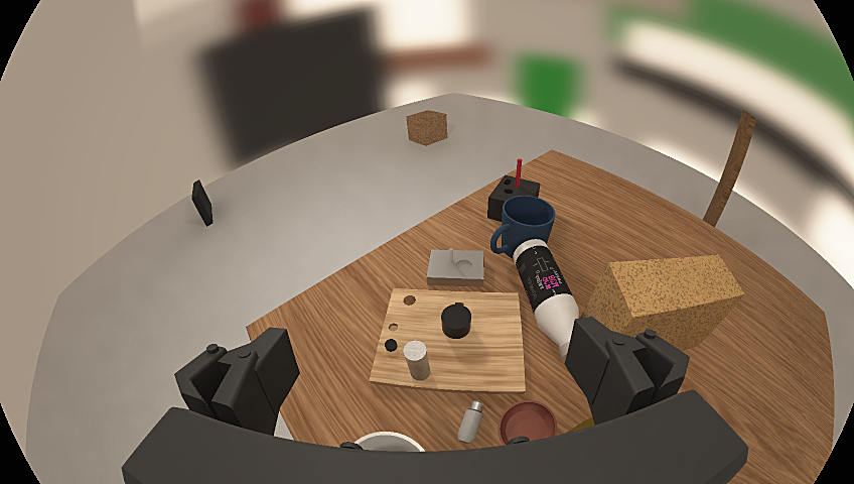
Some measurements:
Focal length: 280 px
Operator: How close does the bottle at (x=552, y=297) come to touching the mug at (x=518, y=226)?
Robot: 0.6 centimetres.
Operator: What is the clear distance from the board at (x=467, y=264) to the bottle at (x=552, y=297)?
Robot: 4.8 centimetres.
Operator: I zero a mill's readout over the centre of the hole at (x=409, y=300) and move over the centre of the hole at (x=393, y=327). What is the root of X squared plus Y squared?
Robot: 5.1 centimetres.
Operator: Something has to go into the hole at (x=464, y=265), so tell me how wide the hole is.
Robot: 2.5 centimetres.
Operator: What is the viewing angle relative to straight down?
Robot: 49°.
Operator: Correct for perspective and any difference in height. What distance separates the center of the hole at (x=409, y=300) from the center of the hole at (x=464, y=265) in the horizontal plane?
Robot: 10.3 centimetres.
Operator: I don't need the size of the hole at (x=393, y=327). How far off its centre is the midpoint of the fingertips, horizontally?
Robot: 17.5 centimetres.
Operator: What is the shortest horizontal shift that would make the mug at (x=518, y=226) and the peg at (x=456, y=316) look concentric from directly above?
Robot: 21.0 centimetres.
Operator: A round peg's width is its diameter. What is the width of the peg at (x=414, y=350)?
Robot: 2.5 centimetres.
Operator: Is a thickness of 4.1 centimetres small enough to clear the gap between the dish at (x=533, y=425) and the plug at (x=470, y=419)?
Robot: No.
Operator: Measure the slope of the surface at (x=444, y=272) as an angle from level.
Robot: 2°.
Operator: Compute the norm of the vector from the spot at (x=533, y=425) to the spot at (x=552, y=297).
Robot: 16.0 centimetres.
